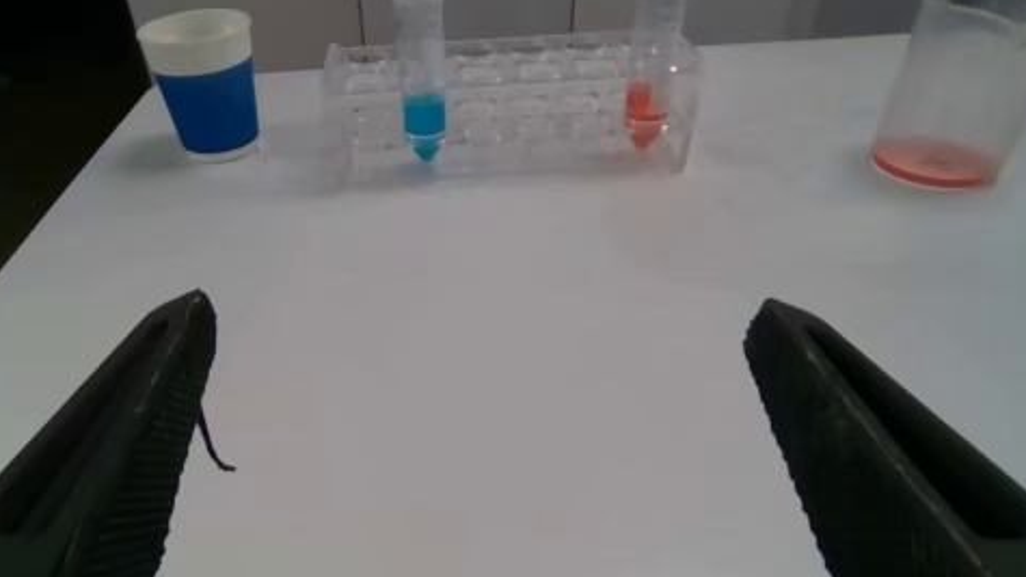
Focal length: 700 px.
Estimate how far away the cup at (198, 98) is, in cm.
49.3
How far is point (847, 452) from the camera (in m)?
0.087
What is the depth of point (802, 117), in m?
0.519
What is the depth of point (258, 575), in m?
0.253
